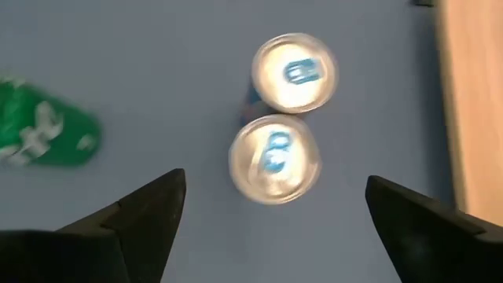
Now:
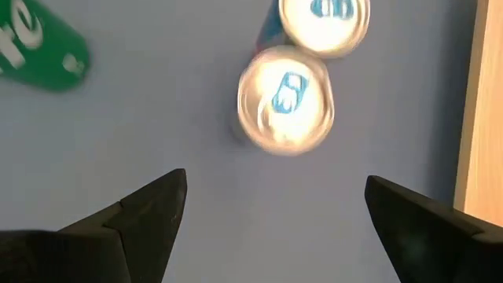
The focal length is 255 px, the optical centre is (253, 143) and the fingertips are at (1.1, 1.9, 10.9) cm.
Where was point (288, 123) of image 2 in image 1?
[277, 176]
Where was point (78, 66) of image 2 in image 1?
[90, 143]
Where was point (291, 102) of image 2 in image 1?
[278, 158]
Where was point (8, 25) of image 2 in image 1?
[31, 127]
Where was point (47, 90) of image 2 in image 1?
[65, 167]
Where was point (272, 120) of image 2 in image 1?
[262, 176]
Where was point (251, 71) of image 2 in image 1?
[241, 138]
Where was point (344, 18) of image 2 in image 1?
[314, 78]
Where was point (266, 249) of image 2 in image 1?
out of view
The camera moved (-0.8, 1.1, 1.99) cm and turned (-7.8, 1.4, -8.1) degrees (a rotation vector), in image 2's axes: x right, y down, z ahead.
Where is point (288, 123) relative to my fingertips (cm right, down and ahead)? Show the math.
Same point in image 1: (277, 176)
Lens distortion: small
Without the rotation = (277, 176) rotated by (7.8, -1.4, 8.1) degrees = (268, 144)
Parallax in y = 144 - 123 = 21 px
Pixels from centre = 144 - 143 = 1 px
Depth = (focal length · move down - pixels from centre · move ahead) / parallax = (255 · 1.1 - 1 · 1.99) / 21 = (280.5 - 1.99) / 21 = 278.51 / 21 = 13.3 cm
Right of the camera = (x - centre x) · depth / focal length = (288 - 253) · 13.3 / 255 = 1.8 cm
Down from the camera = (y - centre y) · depth / focal length = (123 - 143) · 13.3 / 255 = -1.0 cm
Offset = (right, down, depth) - fingertips = (1.8, -1.0, 13.3) - (1.1, 1.9, 10.9) = (0.7, -2.9, 2.4) cm
If I closed now, would that point be between the fingertips? no
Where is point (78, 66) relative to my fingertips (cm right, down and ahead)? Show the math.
Same point in image 1: (90, 143)
Lens distortion: small
Without the rotation = (90, 143) rotated by (7.8, -1.4, 8.1) degrees = (83, 84)
Parallax in y = 84 - 66 = 18 px
Pixels from centre = 84 - 143 = -59 px
Depth = (focal length · move down - pixels from centre · move ahead) / parallax = (255 · 1.1 - (-59) · 1.99) / 18 = (280.5 - (-117.41)) / 18 = 397.91 / 18 = 22.1 cm
Right of the camera ≈ -15.5 cm
Down from the camera ≈ -6.8 cm
Offset = (right, down, depth) - fingertips = (-15.5, -6.8, 22.1) - (1.1, 1.9, 10.9) = (-16.6, -8.7, 11.2) cm
If I closed now, would that point be between the fingertips? no
